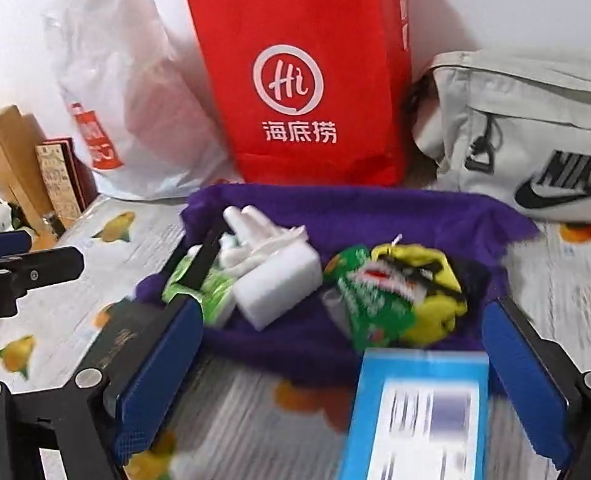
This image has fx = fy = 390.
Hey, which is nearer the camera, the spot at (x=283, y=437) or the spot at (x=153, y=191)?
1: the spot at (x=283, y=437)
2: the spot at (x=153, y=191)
1: the spot at (x=283, y=437)
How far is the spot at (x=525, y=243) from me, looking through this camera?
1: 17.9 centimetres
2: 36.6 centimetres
2: 36.6 centimetres
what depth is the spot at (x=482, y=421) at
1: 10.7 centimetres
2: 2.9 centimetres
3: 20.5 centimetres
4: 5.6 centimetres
3: 20.5 centimetres
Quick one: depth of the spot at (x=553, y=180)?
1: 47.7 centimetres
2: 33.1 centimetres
2: 33.1 centimetres
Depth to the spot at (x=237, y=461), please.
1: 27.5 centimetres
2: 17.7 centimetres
1: 27.5 centimetres
